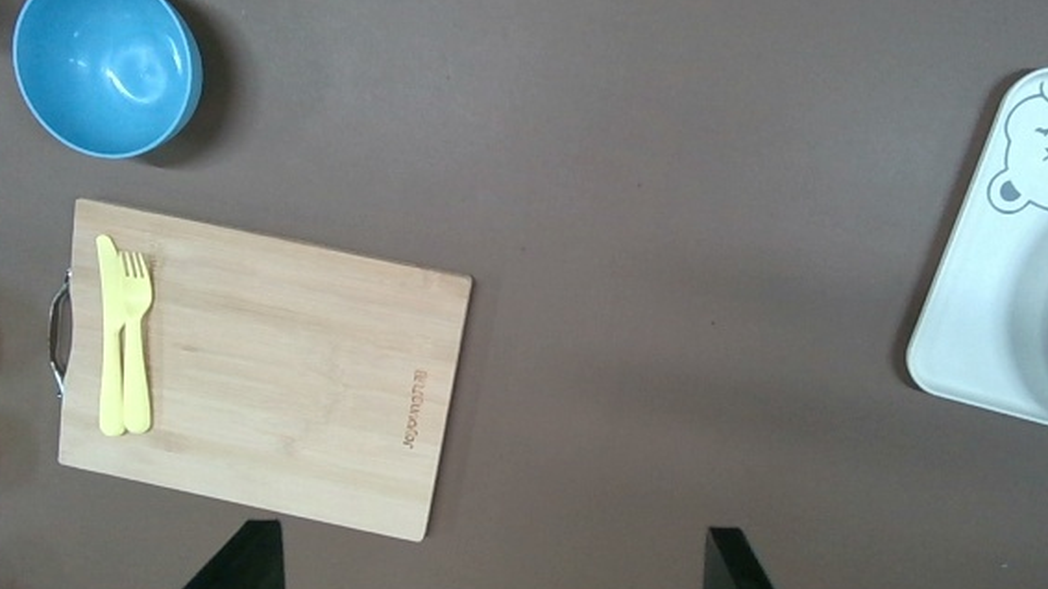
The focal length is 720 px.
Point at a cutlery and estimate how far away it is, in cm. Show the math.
Pixel: (109, 259)
Opposite edges: (109, 238), (113, 434)
Apparent size = √((113 − 109)² + (434 − 238)²) = 196 px
Actual size ≈ 16.6 cm
Depth = focal length × actual size / apparent size = 720 × 16.6 / 196 = 61.0 cm
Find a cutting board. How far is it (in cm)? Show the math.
Pixel: (302, 360)
Opposite edges: (70, 334), (447, 409)
Apparent size = √((447 − 70)² + (409 − 334)²) = 384 px
Actual size ≈ 32.2 cm
Depth = focal length × actual size / apparent size = 720 × 32.2 / 384 = 60.4 cm
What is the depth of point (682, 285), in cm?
57.8
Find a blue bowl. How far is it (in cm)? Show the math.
Pixel: (104, 56)
Opposite edges: (43, 124), (166, 1)
Apparent size = √((166 − 43)² + (124 − 1)²) = 174 px
Actual size ≈ 13.0 cm
Depth = focal length × actual size / apparent size = 720 × 13.0 / 174 = 53.8 cm
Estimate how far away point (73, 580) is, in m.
0.649
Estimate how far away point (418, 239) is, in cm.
57.8
